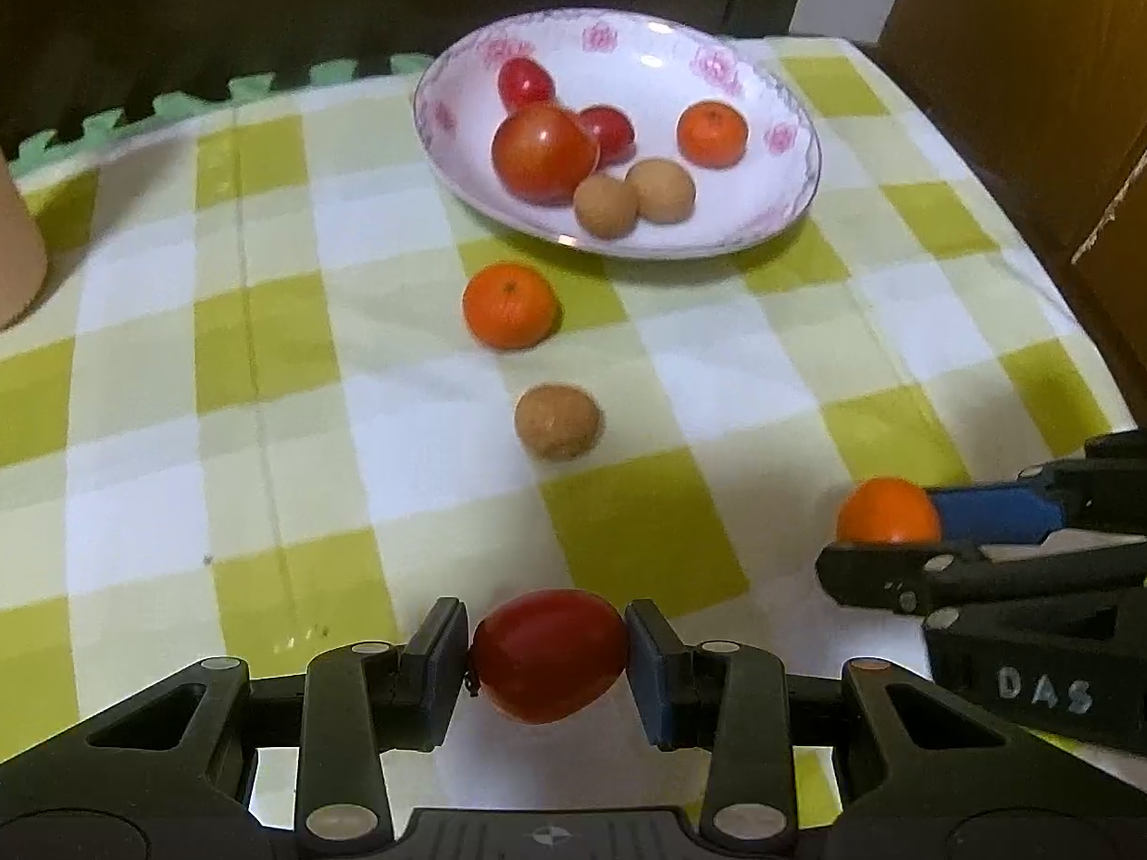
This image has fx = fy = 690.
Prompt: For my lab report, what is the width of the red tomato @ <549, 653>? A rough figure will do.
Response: 3 centimeters

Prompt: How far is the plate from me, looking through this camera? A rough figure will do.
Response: 33 centimeters

